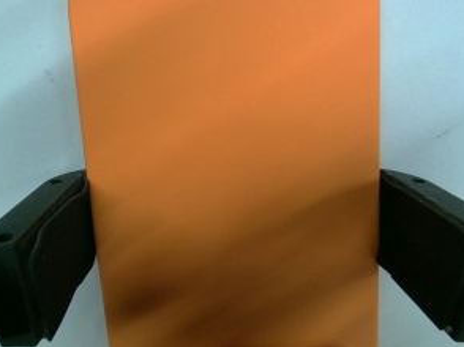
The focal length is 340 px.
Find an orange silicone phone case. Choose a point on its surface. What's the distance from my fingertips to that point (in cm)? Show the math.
Where the fingertips would meet: pixel (226, 174), depth ≈ 10.8 cm
Orange silicone phone case: pixel (229, 85), depth ≈ 7.8 cm
Ahead = object depth − fingertip depth = 7.8 − 10.8 = -3.0 cm
Right of the fingertips ≈ -0.1 cm
Down from the fingertips ≈ -1.9 cm
Distance = √(ahead² + right² + down²) = √((-3.0)² + (-0.1)² + (-1.9)²) = 3.6 cm
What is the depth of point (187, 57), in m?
0.077
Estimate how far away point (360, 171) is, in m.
0.082
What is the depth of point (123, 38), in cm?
7.7
